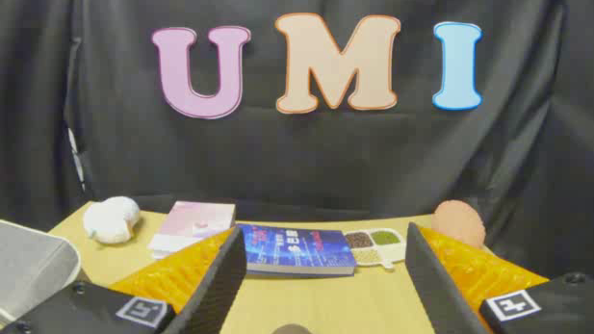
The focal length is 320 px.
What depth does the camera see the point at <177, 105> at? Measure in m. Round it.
0.88 metres.
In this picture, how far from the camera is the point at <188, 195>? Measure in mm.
Estimated at 992 millimetres.
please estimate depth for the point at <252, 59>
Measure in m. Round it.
Around 0.83 metres.
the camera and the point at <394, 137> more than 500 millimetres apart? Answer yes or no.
yes
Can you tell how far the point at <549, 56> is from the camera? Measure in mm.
781 millimetres from the camera.
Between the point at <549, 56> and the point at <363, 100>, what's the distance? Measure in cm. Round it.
73 centimetres or so.
